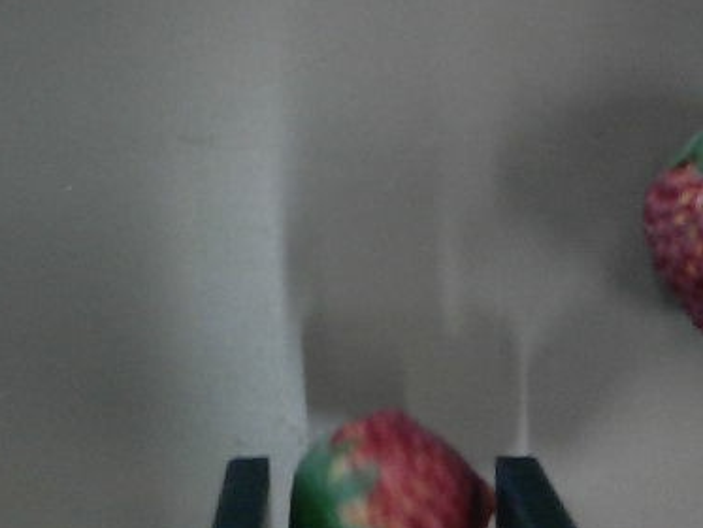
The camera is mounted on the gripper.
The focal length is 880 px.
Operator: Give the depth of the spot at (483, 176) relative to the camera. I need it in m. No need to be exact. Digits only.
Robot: 0.16
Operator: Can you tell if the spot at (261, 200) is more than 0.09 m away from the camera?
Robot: Yes
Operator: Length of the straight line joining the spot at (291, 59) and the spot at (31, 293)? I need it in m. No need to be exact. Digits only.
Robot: 0.07
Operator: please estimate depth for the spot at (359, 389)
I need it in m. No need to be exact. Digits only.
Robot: 0.17
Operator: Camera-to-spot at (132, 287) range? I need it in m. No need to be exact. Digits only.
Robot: 0.17
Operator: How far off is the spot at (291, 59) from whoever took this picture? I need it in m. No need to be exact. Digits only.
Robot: 0.15
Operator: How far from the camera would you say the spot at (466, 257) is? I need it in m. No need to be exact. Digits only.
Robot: 0.16
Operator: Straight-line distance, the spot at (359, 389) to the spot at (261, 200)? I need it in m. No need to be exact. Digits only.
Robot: 0.04
